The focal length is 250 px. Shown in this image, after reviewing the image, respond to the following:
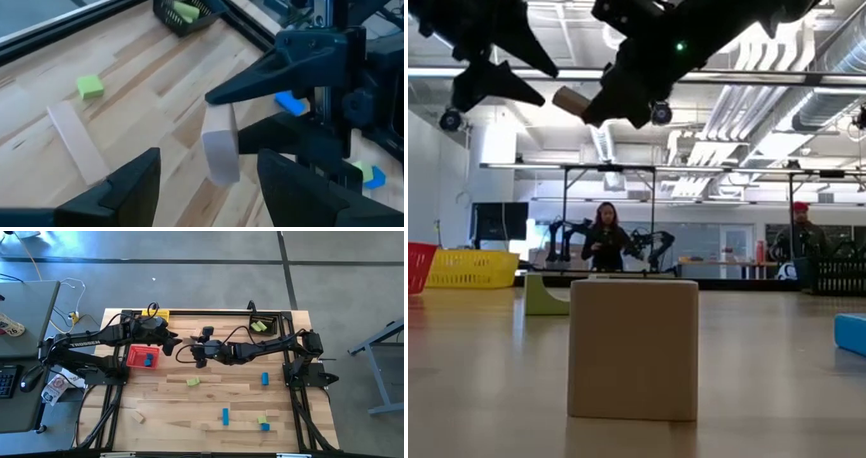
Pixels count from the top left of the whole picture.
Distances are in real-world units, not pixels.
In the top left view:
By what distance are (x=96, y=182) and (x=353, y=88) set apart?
0.939 ft

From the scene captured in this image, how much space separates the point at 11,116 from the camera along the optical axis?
306 mm

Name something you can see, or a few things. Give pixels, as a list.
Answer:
- short tan block (221, 149)

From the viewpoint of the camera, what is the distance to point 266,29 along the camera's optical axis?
27.07 inches

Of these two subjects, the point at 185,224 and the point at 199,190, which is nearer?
the point at 185,224

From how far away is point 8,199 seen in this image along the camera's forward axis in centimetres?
26.1

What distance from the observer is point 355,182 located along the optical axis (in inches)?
7.33

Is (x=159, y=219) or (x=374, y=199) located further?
(x=374, y=199)

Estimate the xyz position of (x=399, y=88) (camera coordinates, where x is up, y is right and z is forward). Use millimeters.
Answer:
(15, 116, 152)

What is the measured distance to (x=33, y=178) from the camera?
28.2 cm

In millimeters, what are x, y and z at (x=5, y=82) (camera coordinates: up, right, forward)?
(43, -266, 325)

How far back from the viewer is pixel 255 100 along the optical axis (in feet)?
1.761

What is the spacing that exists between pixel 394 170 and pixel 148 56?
63.5cm

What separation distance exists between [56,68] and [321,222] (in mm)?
407

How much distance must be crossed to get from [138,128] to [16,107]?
163mm

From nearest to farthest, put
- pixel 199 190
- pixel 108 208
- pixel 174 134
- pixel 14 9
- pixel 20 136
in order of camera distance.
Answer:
pixel 108 208, pixel 20 136, pixel 199 190, pixel 174 134, pixel 14 9

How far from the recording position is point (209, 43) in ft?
1.880

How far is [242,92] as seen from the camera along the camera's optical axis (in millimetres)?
155
